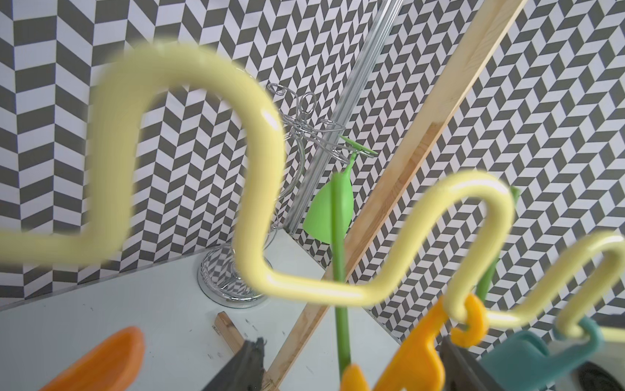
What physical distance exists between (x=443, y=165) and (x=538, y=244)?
0.741ft

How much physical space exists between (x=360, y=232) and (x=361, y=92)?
43.2 cm

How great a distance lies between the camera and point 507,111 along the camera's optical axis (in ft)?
1.430

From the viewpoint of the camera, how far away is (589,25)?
367 mm

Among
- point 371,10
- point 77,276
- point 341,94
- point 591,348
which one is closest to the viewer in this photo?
point 591,348

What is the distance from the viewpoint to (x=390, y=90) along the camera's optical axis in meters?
0.538

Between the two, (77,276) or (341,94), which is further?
(341,94)

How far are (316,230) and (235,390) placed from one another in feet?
1.143

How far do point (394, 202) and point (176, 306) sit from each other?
1.294 feet

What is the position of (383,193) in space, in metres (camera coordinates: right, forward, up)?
(0.064, 0.212, 0.001)

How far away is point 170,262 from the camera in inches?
18.69

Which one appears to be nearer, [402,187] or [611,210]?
[402,187]

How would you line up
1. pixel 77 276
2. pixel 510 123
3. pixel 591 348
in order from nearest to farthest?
pixel 591 348 < pixel 77 276 < pixel 510 123

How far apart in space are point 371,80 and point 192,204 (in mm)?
443

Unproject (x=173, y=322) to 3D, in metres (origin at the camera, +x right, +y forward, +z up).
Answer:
(-0.212, 0.401, -0.185)

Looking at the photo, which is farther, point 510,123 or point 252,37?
point 510,123

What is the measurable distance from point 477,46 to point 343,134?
18.06 inches

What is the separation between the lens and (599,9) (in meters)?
0.359

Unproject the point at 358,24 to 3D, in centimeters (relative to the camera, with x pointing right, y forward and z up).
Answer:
(9.3, 49.1, 31.2)

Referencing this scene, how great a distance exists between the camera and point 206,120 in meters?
0.398

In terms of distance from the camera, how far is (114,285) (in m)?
0.407

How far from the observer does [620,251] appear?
8.3cm

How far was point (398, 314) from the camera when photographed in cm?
60.5
